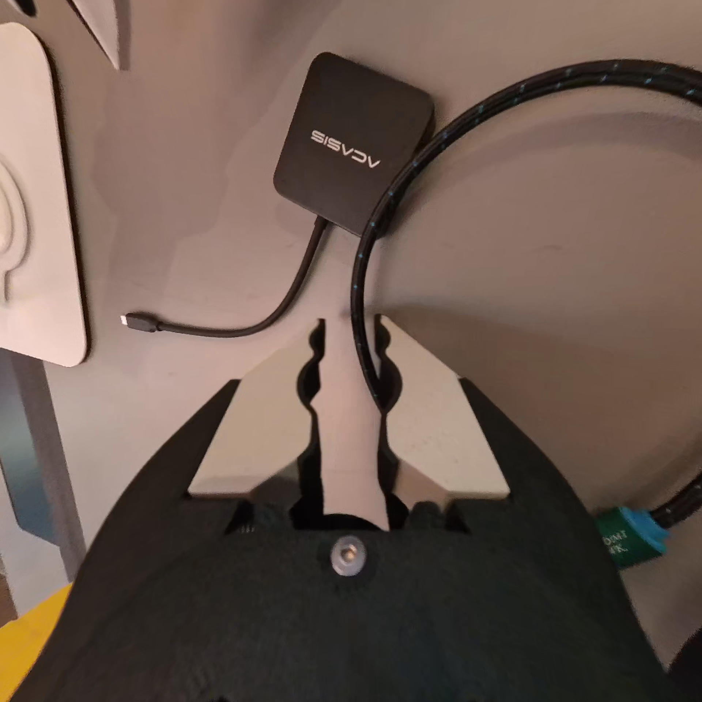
- What's the depth to the spot at (550, 318) (mm)?
- It's about 132 mm away.
- What's the depth to the spot at (143, 255) (mm)?
- It's about 198 mm away.
- What's the depth to the spot at (611, 369) (mm)?
- It's about 129 mm away.
